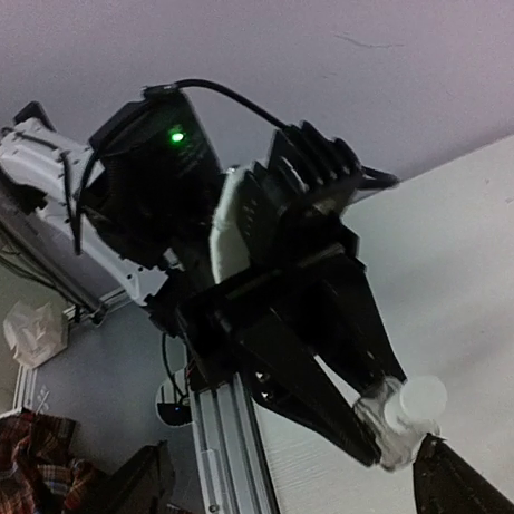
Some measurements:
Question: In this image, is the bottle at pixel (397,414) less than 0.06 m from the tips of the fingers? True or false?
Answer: True

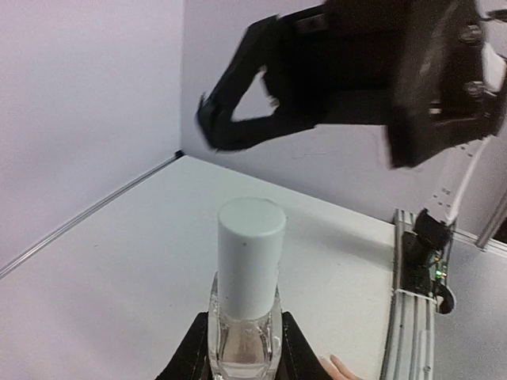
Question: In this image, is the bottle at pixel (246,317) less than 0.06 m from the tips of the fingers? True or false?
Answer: True

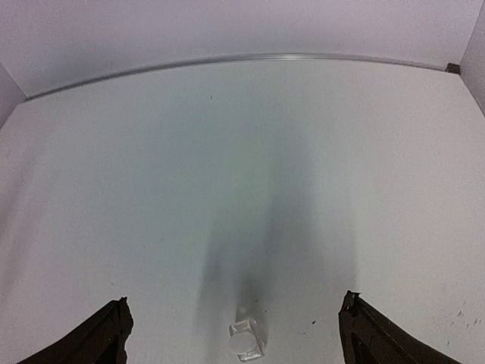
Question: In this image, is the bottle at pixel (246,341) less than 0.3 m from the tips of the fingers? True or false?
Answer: True

